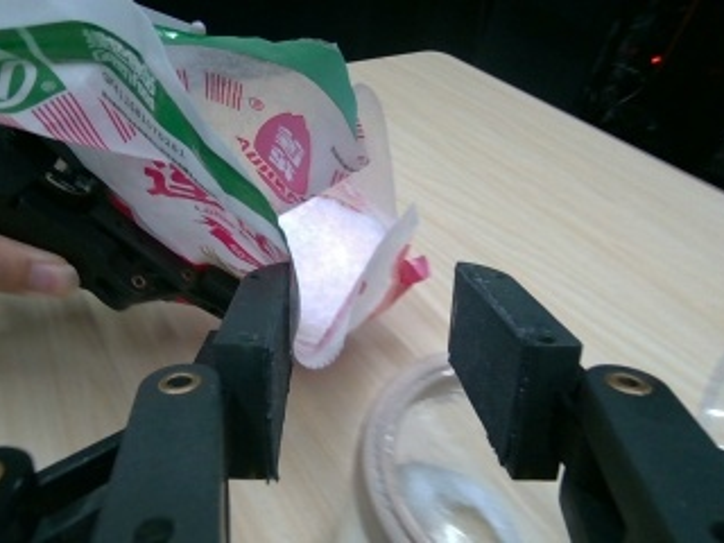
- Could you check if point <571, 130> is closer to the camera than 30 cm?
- no
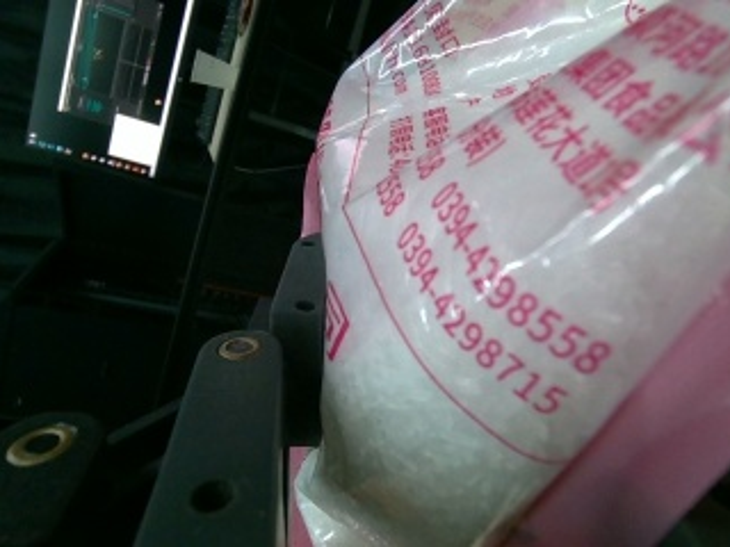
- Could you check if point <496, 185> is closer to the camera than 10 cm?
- yes
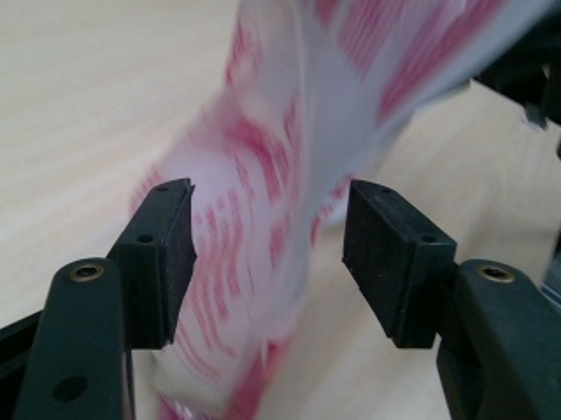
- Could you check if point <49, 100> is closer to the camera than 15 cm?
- no
